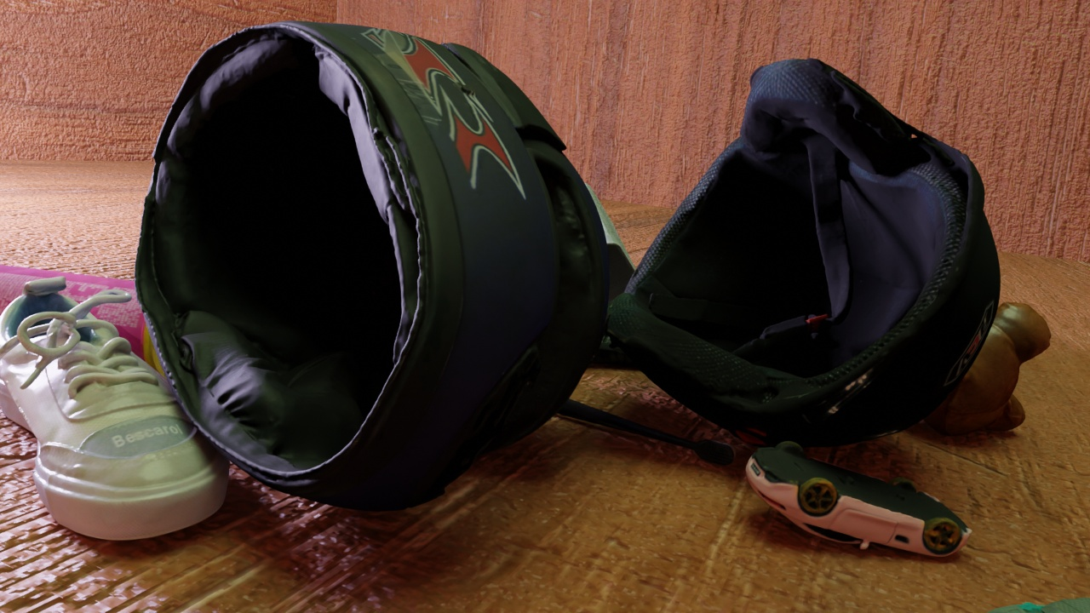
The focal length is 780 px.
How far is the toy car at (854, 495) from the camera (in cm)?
42.8
